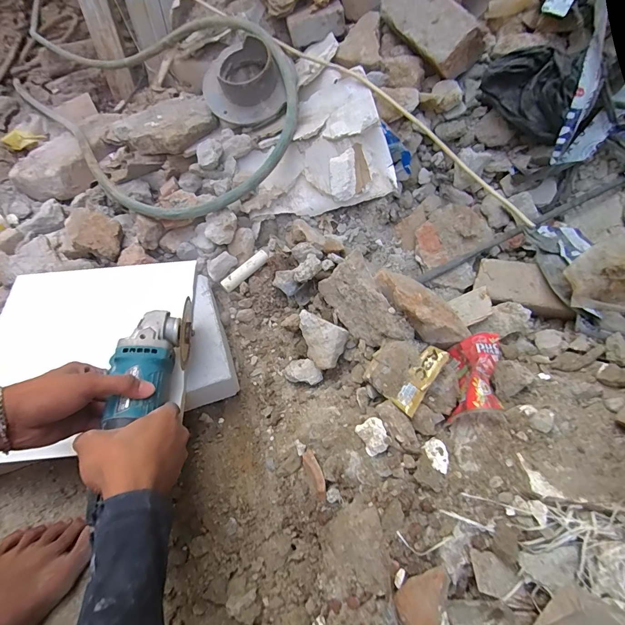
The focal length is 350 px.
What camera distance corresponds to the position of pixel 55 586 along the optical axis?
1.370 feet

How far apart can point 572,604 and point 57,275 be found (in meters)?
0.757

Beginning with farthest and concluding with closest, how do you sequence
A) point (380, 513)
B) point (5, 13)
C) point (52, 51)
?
1. point (5, 13)
2. point (52, 51)
3. point (380, 513)

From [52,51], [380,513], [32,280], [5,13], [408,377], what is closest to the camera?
[380,513]

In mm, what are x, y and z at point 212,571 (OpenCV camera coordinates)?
(-125, 324, 440)

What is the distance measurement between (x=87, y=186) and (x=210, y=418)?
60.0 cm

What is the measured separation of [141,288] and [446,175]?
1.819 feet

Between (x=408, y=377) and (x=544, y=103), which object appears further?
(x=544, y=103)

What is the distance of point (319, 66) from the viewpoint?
63.4cm

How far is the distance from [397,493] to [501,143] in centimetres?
57.2

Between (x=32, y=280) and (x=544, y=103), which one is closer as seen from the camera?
(x=544, y=103)

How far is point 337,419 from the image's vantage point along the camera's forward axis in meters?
0.465

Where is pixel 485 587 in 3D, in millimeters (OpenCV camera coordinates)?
(166, 264, 338)

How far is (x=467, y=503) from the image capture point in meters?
0.364

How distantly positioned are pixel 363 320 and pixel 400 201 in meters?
0.246

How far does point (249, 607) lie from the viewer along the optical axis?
0.400m

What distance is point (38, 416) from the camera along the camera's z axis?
13.57 inches

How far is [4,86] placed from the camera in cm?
114.7

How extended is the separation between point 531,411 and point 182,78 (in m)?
1.003

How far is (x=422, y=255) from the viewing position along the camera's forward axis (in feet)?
1.922

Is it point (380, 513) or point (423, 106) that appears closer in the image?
point (380, 513)

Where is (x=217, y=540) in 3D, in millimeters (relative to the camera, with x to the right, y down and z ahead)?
(-123, 296, 457)

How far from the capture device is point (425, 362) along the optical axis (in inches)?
16.67
